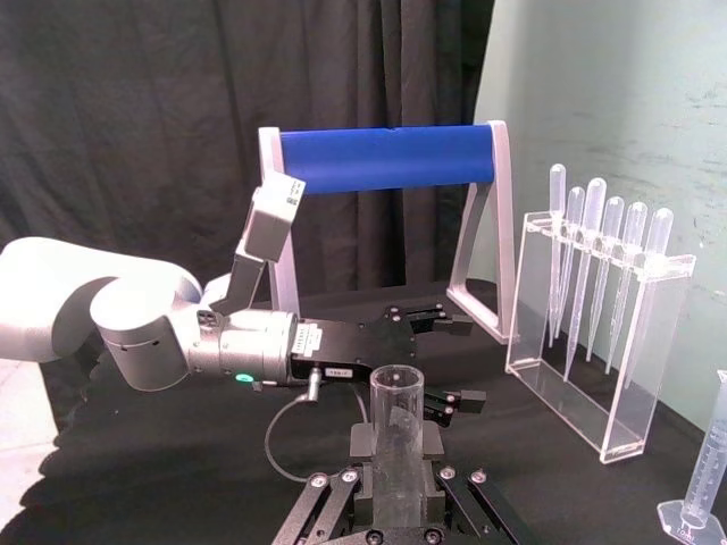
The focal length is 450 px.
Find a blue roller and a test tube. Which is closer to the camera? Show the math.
Blue roller: at (342, 159), depth ≈ 50.1 cm
Test tube: at (404, 487), depth ≈ 14.6 cm
Comparison: 14.6 < 50.1
Closer: test tube
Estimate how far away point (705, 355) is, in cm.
70.1
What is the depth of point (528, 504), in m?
0.356
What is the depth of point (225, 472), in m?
0.395
